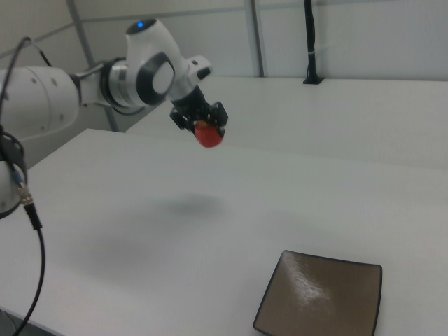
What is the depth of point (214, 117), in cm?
106.4
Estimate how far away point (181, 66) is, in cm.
92.1
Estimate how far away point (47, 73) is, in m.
0.651
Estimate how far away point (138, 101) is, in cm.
84.8
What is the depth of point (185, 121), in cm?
110.3
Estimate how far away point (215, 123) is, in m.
1.049
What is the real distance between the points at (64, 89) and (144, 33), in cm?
24.5
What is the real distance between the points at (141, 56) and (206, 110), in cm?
23.3
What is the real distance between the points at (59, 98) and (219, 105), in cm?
44.0
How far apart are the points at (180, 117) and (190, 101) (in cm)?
11.4
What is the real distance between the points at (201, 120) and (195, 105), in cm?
6.8
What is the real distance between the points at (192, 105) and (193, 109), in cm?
1.2
